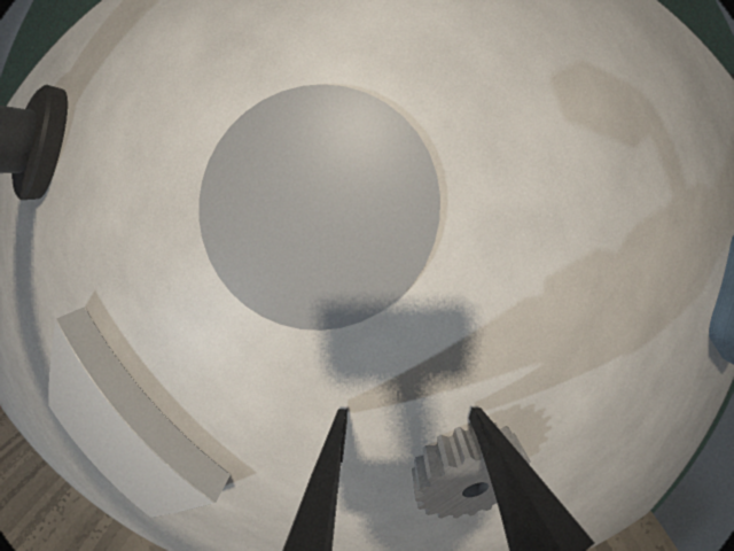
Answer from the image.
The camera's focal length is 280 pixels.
the box located at (124,425) range from camera:
0.098 metres.
depth to the gear located at (455,475):
0.099 metres.
distance from camera to the coaster located at (319,207):
0.094 metres.
